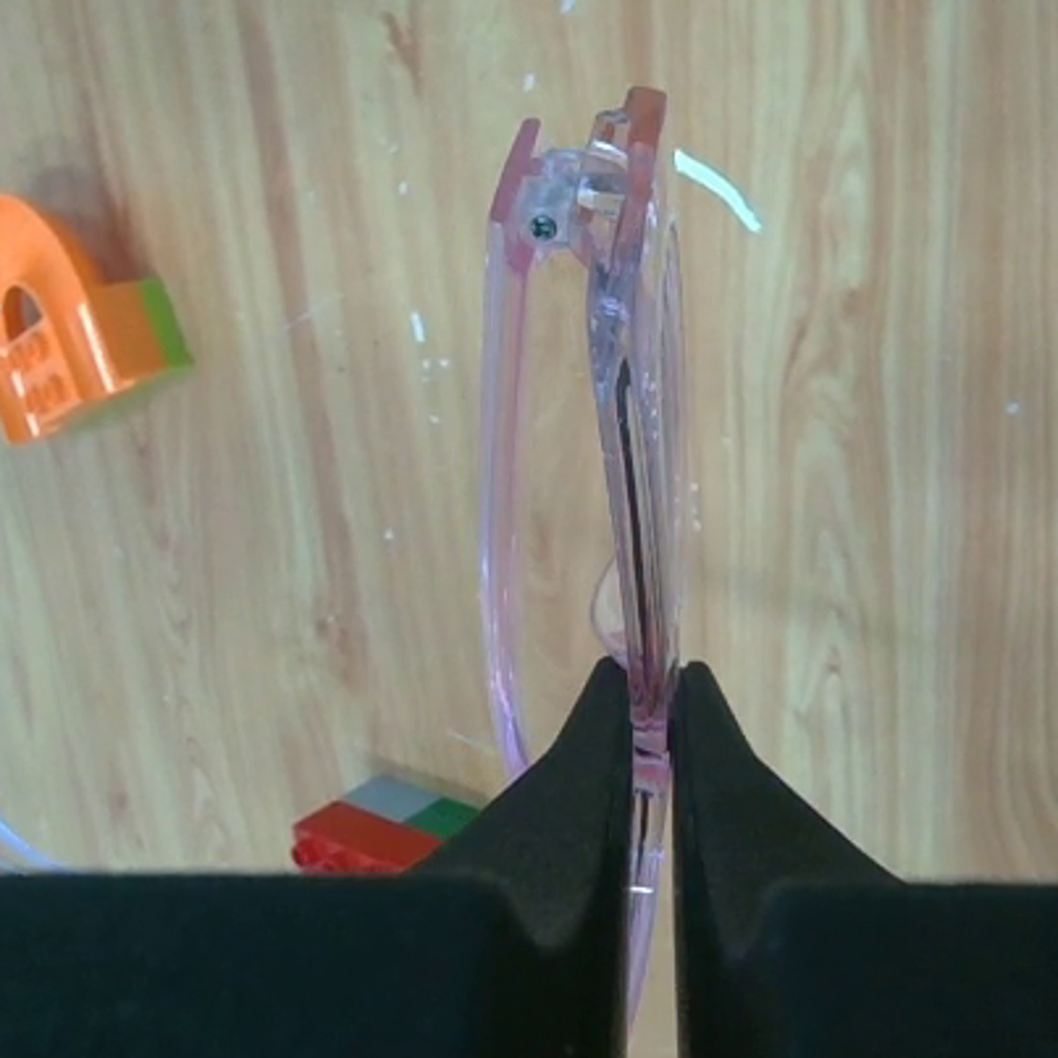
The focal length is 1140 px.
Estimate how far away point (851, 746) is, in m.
0.278
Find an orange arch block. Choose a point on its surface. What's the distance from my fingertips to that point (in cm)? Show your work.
Where the fingertips would meet: pixel (652, 678), depth ~ 14.9 cm
Orange arch block: pixel (69, 334), depth ~ 38.6 cm
Forward = object depth - fingertip depth = 38.6 - 14.9 = 23.7 cm
Right of the fingertips ~ -20.1 cm
Down from the fingertips ~ -8.8 cm
Distance = sqrt(forward**2 + right**2 + down**2) = sqrt(23.7**2 + (-20.1)**2 + (-8.8)**2) = 32.3 cm
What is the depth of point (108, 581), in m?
0.478
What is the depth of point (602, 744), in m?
0.109
